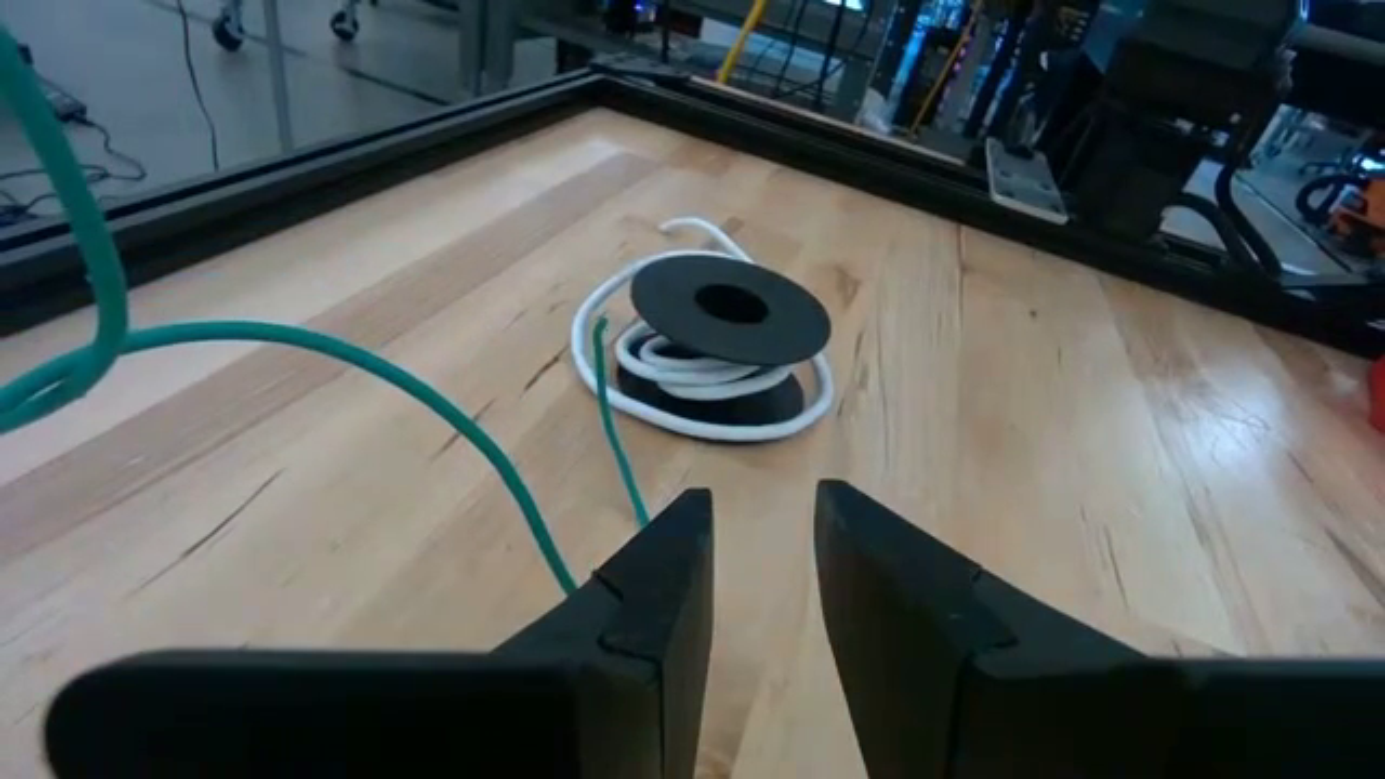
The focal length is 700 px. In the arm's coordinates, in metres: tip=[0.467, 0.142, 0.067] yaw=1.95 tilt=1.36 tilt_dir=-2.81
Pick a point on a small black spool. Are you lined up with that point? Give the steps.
Small black spool: at (715, 301)
Spot straight below the gripper: (679, 750)
Offset right in the image ≈ 0.002 m
Offset up in the image ≈ 0.137 m
Image right, in the arm's axes = (cos(yaw), sin(yaw)) = (cos(1.95), sin(1.95)) = (-0.370, 0.929)
Image up, in the arm's axes = (-sin(yaw), cos(yaw)) = (-0.929, -0.370)
Move = offset right × image right + offset up × image up = 0.002 × (-0.370, 0.929) + 0.137 × (-0.929, -0.370) = (-0.128, -0.049) m
Goal = tip + move = (0.467, 0.142) + (-0.128, -0.049) = (0.339, 0.093) m
Distance to move = √((-0.128)² + (-0.049)²) = 0.137 m
Lined up (within 0.02 m)? 0.137 ≥ 0.02, so no
